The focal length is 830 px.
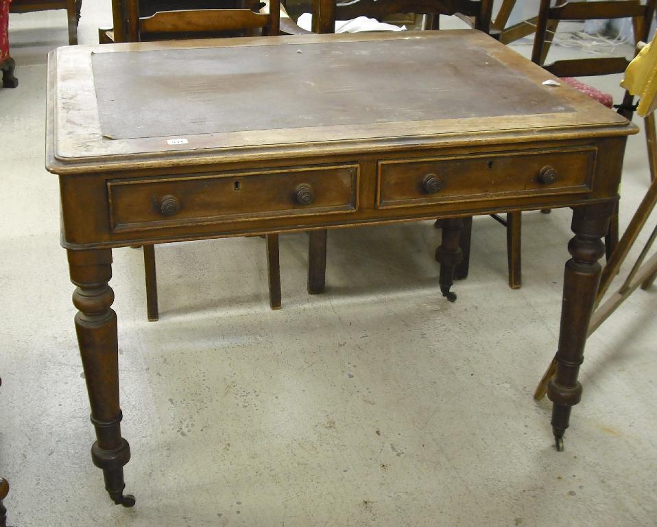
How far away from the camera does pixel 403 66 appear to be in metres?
2.22

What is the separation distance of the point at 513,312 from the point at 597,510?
0.89 meters

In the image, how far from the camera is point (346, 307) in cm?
282

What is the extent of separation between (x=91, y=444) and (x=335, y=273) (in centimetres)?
113

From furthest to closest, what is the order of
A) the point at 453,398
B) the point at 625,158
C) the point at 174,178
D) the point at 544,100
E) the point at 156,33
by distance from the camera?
the point at 625,158 → the point at 156,33 → the point at 453,398 → the point at 544,100 → the point at 174,178

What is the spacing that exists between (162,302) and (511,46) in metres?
3.73

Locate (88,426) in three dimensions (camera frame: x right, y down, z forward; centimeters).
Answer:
(-66, 44, 228)

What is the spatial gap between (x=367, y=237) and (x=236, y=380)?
104cm

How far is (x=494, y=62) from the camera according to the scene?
2.27 meters

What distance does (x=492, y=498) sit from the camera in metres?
2.07

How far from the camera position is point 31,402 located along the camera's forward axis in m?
2.35

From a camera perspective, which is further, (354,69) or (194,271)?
(194,271)

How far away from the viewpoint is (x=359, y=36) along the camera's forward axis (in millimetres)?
2465

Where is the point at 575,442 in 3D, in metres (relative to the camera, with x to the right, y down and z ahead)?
(0.67, 0.49, 2.27)

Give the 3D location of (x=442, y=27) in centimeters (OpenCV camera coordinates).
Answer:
(82, -170, 599)

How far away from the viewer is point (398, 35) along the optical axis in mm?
2498

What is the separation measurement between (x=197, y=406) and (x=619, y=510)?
1.15 metres

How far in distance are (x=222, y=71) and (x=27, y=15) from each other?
4643mm

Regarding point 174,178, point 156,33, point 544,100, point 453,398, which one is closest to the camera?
point 174,178

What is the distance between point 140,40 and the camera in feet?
9.04

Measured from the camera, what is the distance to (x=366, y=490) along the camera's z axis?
6.85 ft

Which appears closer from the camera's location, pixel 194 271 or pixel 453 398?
pixel 453 398

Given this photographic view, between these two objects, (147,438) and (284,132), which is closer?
(284,132)
